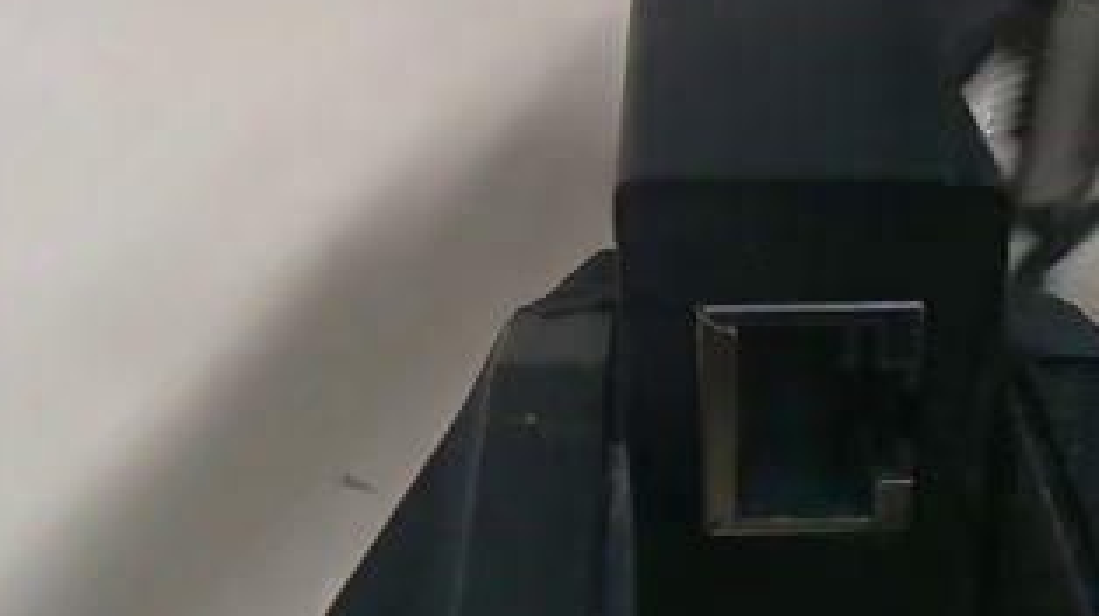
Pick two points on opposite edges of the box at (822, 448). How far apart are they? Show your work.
Physical size ≈ 1.9 cm
Edge pixels: (628, 448), (985, 448)
Size in the image = 985 − 628 = 357 px
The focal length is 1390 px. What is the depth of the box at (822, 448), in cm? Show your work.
Depth = focal length × physical size / size in the image = 1390 × 1.9 / 357 = 7.4 cm
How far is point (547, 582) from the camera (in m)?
0.064
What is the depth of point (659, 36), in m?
0.089
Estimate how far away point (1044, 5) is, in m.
0.167
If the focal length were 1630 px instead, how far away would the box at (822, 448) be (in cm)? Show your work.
Depth = focal length × physical size / size in the image = 1630 × 1.9 / 357 = 8.7 cm
